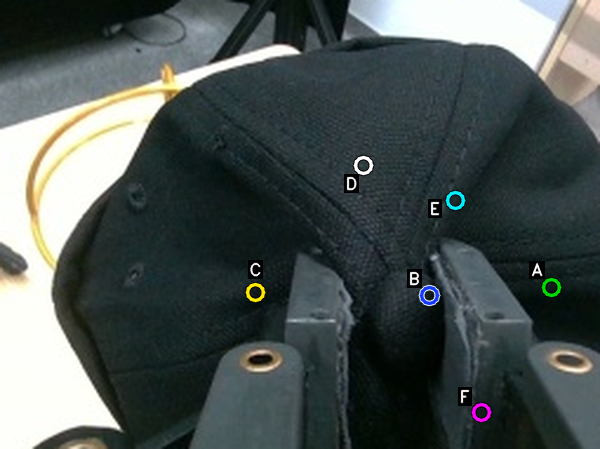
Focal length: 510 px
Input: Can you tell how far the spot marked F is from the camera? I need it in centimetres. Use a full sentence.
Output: The spot marked F is at a depth of 7.6 cm.
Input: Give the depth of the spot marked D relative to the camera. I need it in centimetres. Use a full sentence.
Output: Along the camera's viewing axis, the spot marked D is 10.7 cm out.
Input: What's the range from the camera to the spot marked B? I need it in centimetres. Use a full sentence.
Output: The spot marked B sits 9.2 cm from the camera.
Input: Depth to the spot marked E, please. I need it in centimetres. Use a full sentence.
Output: The range from the camera to the spot marked E is 10.8 cm.
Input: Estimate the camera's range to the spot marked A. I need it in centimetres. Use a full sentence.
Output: The camera sees the spot marked A at a depth of 11.3 cm.
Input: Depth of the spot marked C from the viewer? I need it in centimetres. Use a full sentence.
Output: The distance between the camera and the spot marked C comes out to 11.2 cm.
